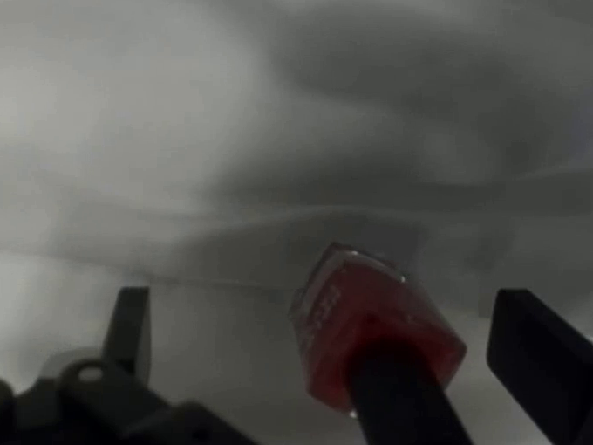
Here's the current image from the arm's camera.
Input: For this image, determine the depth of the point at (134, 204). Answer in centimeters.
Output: approximately 16.9 cm
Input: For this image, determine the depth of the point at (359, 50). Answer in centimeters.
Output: approximately 16.6 cm
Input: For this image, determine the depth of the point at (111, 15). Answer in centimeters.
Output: approximately 15.7 cm
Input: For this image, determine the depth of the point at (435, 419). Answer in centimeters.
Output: approximately 12.0 cm
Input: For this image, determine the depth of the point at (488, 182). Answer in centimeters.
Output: approximately 17.8 cm
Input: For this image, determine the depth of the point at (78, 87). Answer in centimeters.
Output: approximately 16.0 cm
